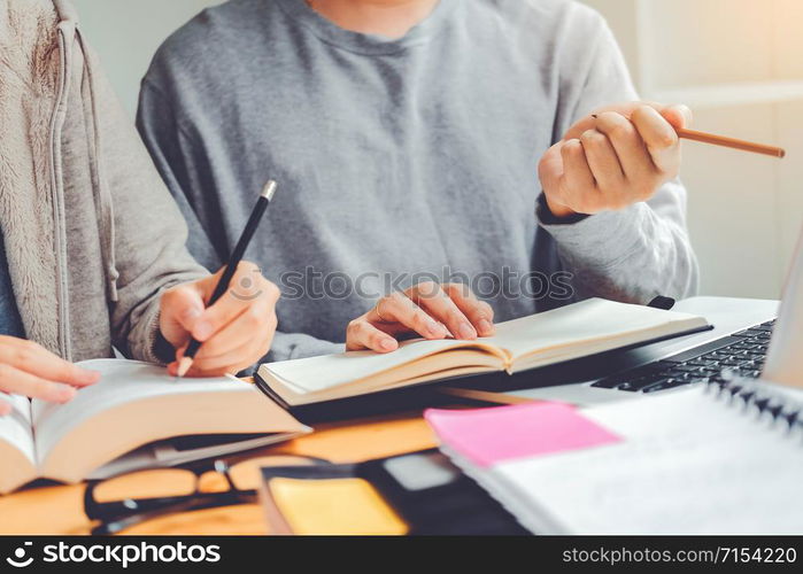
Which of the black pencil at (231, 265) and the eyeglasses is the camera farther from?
The black pencil.

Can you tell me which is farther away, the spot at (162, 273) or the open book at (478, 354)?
The spot at (162, 273).

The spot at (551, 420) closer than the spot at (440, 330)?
Yes.

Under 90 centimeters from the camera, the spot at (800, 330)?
Yes.

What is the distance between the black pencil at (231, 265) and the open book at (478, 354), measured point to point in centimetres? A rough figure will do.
17 centimeters.

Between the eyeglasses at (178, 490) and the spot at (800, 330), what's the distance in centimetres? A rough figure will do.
34 centimeters.

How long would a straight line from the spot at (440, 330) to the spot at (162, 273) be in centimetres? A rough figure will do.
29 centimeters.

